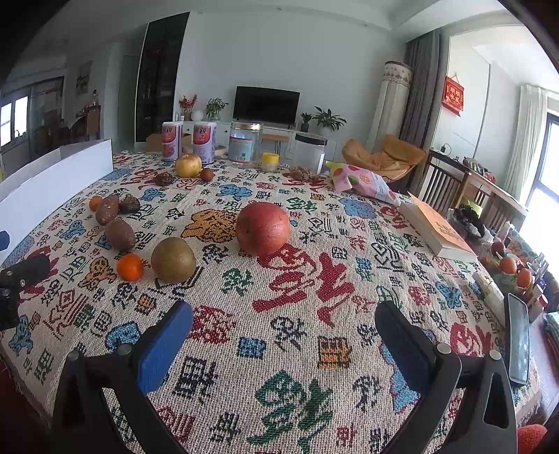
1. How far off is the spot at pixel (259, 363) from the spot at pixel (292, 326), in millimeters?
roughly 50 mm
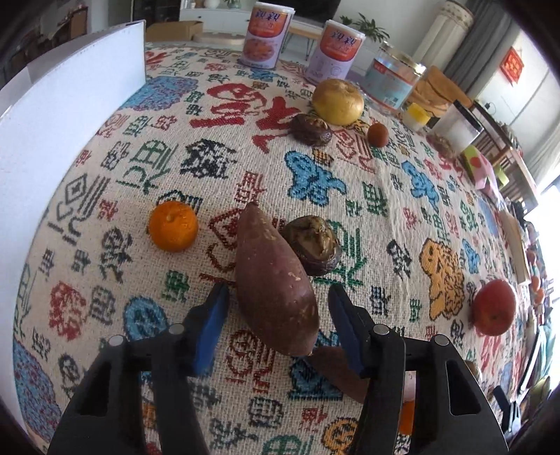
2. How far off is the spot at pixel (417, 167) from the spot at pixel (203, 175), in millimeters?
roughly 285 mm
